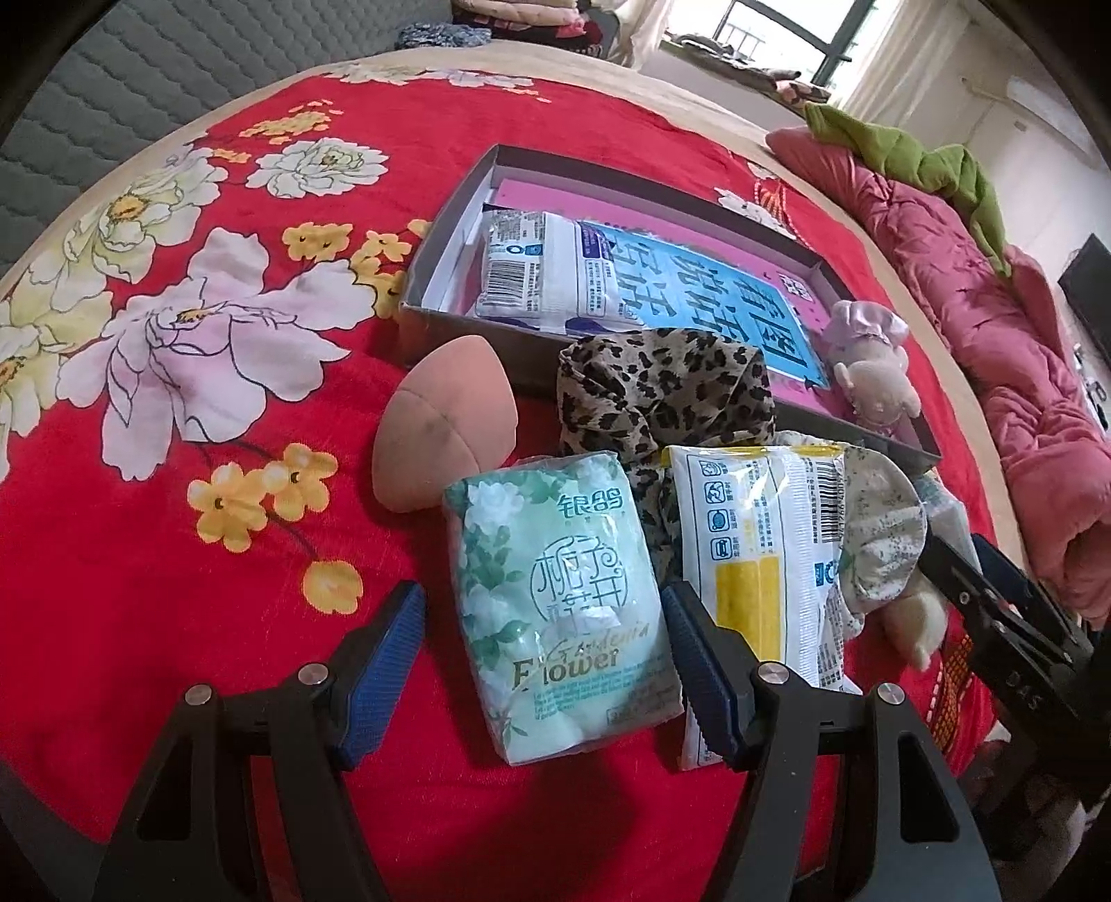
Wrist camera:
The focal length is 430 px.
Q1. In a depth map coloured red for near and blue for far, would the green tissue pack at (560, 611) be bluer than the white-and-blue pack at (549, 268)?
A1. No.

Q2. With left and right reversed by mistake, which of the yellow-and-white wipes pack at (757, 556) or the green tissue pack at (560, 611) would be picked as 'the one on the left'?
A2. The yellow-and-white wipes pack.

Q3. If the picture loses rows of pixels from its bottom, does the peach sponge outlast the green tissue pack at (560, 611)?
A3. Yes.

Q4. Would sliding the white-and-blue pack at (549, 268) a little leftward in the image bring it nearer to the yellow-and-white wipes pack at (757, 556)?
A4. No.

